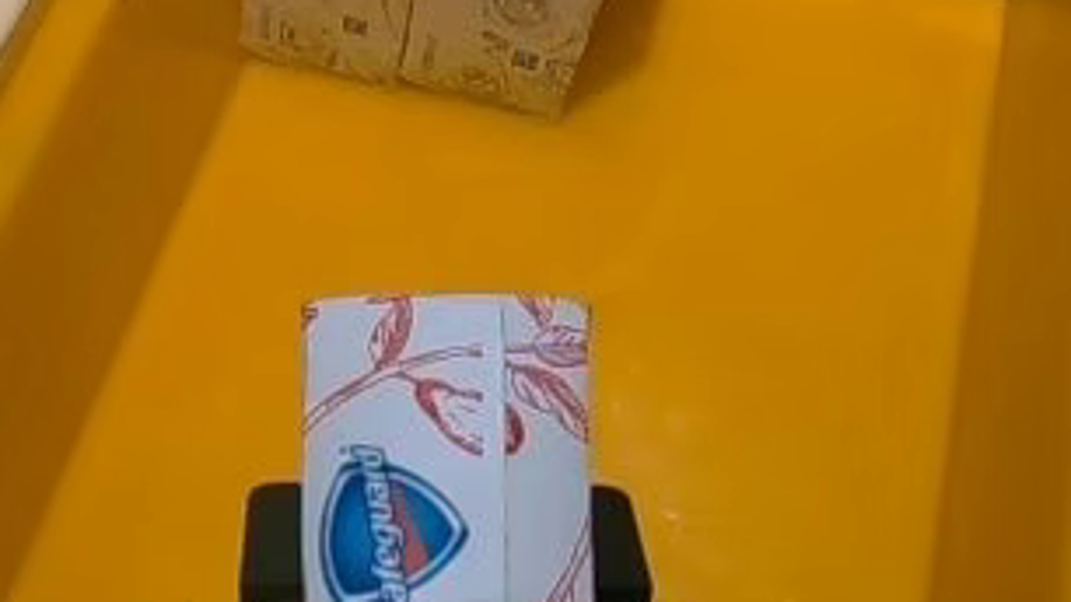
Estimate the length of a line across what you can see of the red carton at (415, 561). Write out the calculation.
Actual span ≈ 3.2 cm
Edge pixels: (301, 565), (588, 556)
Apparent span = √((588 - 301)² + (565 - 556)²) = 287 px
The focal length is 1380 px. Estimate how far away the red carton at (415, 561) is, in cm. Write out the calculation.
Depth = focal length · actual span / apparent span = 1380 · 3.2 / 287 = 15.4 cm
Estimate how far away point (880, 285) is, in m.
0.273
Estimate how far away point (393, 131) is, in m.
0.297
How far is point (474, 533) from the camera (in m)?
0.154
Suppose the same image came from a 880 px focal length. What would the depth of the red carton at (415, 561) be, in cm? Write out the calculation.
Depth = focal length · actual span / apparent span = 880 · 3.2 / 287 = 9.8 cm
